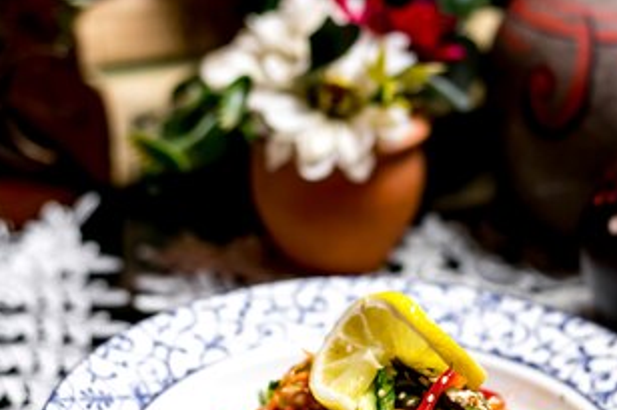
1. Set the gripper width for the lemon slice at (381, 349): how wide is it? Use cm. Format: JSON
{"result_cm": 5.4}
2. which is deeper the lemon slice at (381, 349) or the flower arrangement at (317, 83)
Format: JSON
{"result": "flower arrangement"}
